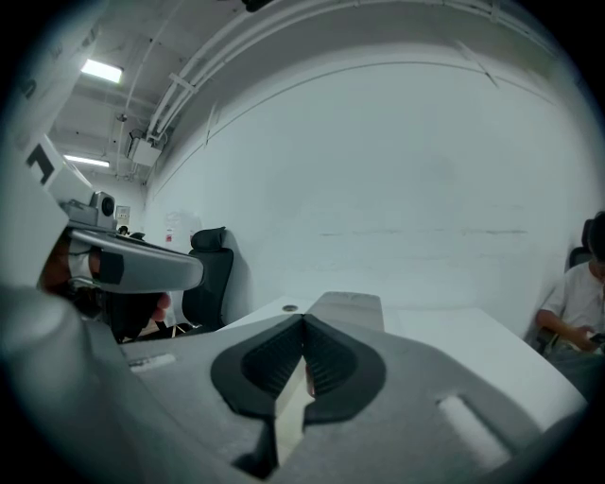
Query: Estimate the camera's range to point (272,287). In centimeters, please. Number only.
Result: 75
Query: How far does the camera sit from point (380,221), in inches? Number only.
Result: 21
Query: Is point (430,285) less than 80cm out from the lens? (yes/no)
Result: Yes.
